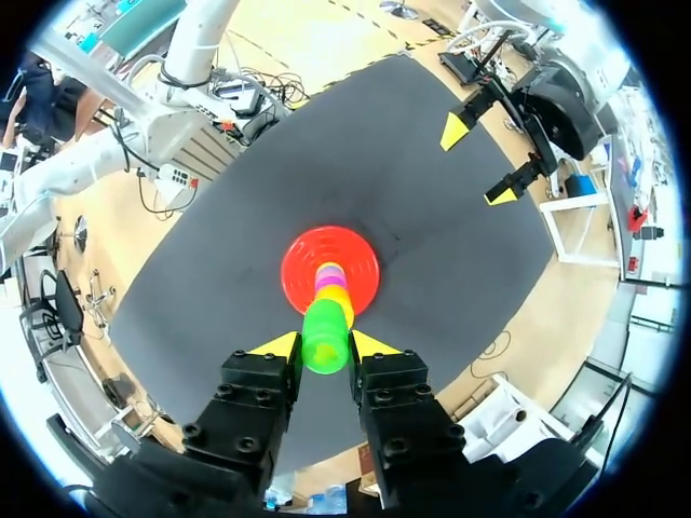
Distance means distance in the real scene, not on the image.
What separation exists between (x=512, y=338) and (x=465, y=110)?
1604 mm

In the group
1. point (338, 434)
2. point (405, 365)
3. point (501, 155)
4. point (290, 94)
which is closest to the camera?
point (405, 365)

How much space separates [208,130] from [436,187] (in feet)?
1.93

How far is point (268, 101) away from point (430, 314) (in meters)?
1.00

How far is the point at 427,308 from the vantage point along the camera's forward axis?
0.40 m

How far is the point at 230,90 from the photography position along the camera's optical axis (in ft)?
2.46

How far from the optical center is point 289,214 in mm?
405

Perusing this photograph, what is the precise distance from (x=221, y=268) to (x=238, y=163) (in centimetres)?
21.0

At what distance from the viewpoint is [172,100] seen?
1.087ft

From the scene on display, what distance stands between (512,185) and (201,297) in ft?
1.83

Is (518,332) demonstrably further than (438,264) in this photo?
Yes

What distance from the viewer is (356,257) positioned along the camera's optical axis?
380 mm

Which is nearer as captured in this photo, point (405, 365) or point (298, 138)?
point (405, 365)

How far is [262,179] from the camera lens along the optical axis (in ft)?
1.32

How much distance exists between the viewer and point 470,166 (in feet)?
1.27

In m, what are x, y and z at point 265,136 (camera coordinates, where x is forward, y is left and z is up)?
(0.397, 0.134, 0.229)

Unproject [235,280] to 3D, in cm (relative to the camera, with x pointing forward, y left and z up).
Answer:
(41.4, 18.8, -5.4)

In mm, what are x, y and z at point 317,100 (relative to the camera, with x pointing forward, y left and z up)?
(391, 30, 308)

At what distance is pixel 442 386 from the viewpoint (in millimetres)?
408

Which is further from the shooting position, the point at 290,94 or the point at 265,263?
the point at 290,94

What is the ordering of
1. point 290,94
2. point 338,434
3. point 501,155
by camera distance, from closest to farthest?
point 501,155 < point 338,434 < point 290,94

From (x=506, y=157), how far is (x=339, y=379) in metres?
0.62

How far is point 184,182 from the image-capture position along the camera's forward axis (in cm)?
54.5
